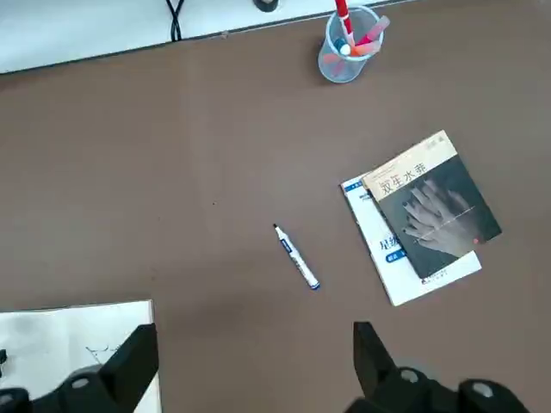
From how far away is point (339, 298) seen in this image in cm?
60.0

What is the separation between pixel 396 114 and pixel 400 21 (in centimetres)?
17.8

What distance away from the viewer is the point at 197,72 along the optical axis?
24.00 inches

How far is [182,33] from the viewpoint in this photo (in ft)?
2.00

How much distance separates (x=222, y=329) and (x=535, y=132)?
67.8 cm

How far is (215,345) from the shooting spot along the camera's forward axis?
59.5cm

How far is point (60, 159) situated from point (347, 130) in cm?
52.5

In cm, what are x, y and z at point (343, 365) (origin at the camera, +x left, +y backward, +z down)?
(-12.1, -59.6, 28.3)

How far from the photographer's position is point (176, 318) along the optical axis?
23.46 inches

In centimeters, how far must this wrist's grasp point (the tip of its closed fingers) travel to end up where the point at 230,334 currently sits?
47.9

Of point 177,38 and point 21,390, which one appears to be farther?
point 177,38

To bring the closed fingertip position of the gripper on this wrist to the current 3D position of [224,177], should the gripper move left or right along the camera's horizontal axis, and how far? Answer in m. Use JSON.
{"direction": "left", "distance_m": 0.086}

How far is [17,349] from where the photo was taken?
1.909 feet

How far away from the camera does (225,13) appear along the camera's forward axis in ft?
2.01

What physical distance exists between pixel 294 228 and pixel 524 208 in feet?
1.39

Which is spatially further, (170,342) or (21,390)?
(170,342)

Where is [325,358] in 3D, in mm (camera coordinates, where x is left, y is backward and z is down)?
(-88, -596, 270)

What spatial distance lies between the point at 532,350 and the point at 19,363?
91.4 centimetres

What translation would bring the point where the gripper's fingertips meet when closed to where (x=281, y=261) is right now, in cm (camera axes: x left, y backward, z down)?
(-1.8, -44.5, 4.3)

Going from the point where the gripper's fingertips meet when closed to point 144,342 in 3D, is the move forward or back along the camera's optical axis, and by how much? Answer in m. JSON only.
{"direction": "back", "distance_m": 0.029}

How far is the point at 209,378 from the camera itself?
593mm

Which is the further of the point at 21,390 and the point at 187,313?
the point at 187,313

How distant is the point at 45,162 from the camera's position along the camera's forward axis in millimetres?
602

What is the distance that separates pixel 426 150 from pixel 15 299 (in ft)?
2.55

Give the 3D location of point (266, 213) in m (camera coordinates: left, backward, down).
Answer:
(0.018, -0.603, 0.010)
